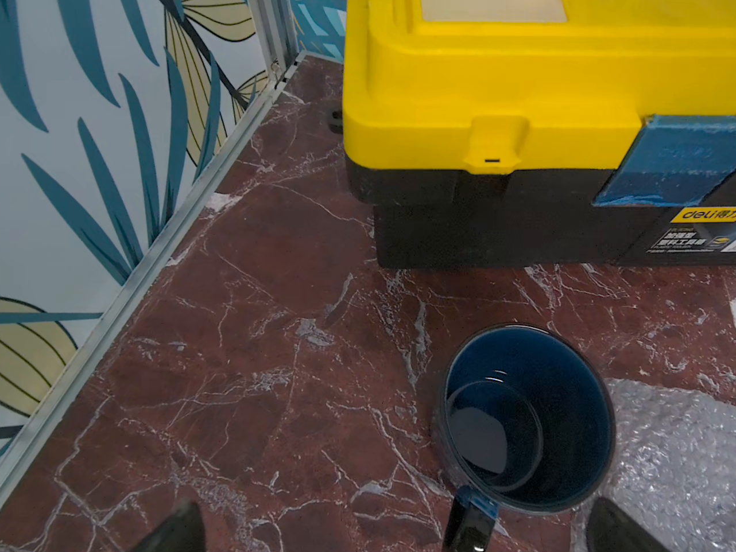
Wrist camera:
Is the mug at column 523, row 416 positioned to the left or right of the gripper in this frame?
Right, that's it.

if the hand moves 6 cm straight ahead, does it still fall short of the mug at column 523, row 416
yes

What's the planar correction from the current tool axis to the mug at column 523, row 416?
Move 9.2 cm right and 10.5 cm down.

